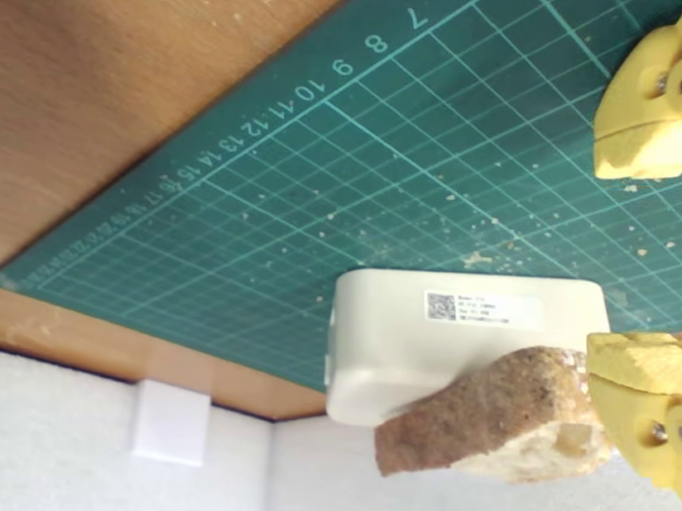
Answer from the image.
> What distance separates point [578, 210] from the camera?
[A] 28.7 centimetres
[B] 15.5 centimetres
[A]
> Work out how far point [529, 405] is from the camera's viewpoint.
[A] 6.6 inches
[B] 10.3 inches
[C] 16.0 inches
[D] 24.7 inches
[B]
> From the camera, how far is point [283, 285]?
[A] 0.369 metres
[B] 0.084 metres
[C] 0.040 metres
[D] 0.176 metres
[A]
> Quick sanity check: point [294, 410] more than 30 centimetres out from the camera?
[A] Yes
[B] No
[A]
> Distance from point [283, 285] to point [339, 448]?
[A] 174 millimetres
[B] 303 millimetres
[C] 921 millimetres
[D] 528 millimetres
[B]
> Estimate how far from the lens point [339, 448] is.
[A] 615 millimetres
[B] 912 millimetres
[A]
